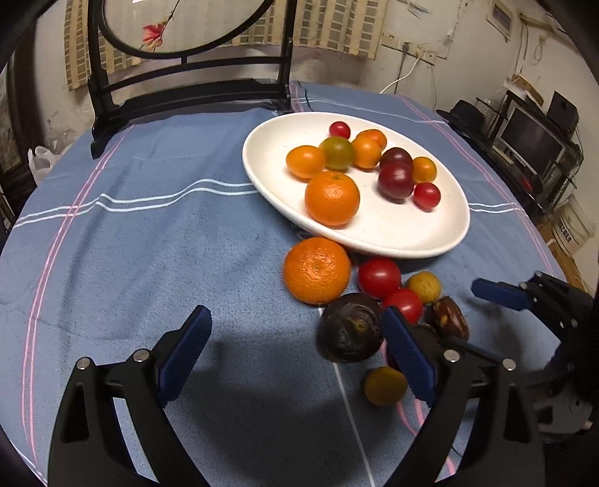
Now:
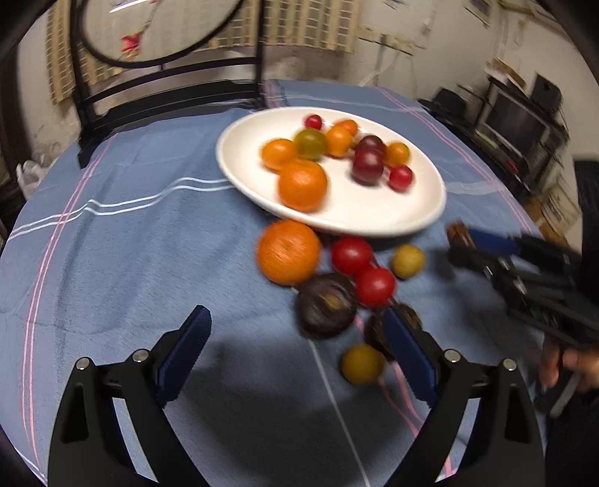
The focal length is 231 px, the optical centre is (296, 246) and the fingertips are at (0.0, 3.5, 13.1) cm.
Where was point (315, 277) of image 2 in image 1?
[344, 299]
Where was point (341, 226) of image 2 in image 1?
[370, 244]
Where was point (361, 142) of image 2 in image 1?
[387, 154]
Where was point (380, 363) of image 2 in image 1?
[403, 387]
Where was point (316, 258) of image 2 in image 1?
[346, 279]
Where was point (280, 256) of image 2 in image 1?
[309, 275]
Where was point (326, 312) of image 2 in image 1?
[354, 336]
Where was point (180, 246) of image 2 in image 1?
[198, 254]
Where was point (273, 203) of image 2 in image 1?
[300, 214]
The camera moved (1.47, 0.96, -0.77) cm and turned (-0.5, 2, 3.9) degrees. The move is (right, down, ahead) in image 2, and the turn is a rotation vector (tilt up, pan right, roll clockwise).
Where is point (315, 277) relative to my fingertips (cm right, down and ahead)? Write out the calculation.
In image 1: (344, 299)
Lens distortion: small
Corrected for the turn = (344, 299) rotated by (0.5, -2, -3.9) degrees = (339, 293)
Parallax in x = 339 - 315 = 24 px
Pixels from centre = 339 - 296 = 43 px
Depth = (focal length * move right - pixels from centre * move ahead) / parallax = (231 * 1.47 - 43 * (-0.77)) / 24 = (339.57 - (-33.11)) / 24 = 372.68 / 24 = 15.5 cm
Right of the camera = (x - centre x) * depth / focal length = (315 - 296) * 15.5 / 231 = 1.3 cm
Down from the camera = (y - centre y) * depth / focal length = (277 - 246) * 15.5 / 231 = 2.1 cm
From the fingertips = (right, down, depth) - fingertips = (1.3, 2.1, 15.5) - (0.0, 3.5, 13.1) = (1.3, -1.4, 2.4) cm
Would closing now pinch that exact spot? no
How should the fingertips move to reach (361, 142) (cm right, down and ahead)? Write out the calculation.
In image 1: (387, 154)
Lens distortion: too large to triangulate
Depth ≈ 23.9 cm
Right of the camera ≈ 7.5 cm
Down from the camera ≈ -11.9 cm
From the fingertips = (right, down, depth) - fingertips = (7.5, -11.9, 23.9) - (0.0, 3.5, 13.1) = (7.5, -15.4, 10.8) cm
Would closing now pinch that exact spot? no
